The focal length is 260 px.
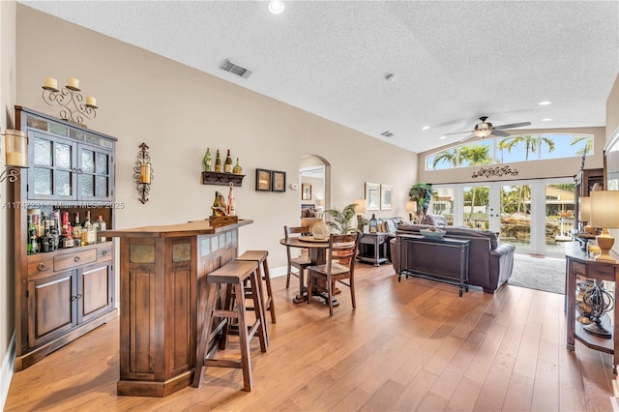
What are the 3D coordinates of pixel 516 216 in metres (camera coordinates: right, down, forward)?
(5.68, 0.28, 7.18)

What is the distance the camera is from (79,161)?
7.99 feet

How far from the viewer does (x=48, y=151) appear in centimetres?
219

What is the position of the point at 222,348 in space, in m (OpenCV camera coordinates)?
(-0.77, 1.26, 2.32)

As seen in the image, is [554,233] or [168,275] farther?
[554,233]

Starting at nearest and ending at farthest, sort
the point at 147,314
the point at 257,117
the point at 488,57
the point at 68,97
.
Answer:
the point at 147,314 → the point at 68,97 → the point at 488,57 → the point at 257,117

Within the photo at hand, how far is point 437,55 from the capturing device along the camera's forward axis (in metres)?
3.47

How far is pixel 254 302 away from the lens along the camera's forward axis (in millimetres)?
2160

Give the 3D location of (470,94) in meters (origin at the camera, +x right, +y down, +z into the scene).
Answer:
(2.78, -1.93, 4.53)

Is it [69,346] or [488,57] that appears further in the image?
[488,57]

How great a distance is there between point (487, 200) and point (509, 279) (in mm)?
3903

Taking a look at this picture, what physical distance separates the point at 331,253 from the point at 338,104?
3.12 metres

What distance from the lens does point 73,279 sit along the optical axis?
2.37 meters

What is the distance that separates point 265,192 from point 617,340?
4211 millimetres

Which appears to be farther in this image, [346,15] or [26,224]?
[346,15]

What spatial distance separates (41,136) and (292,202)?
346 centimetres

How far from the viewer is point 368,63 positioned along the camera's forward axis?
362cm

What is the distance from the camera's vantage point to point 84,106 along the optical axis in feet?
9.27

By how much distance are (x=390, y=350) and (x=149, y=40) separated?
415cm

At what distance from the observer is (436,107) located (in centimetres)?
514

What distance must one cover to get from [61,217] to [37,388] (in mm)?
1489

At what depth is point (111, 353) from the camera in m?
2.23

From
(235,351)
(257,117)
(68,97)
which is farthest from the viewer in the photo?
(257,117)
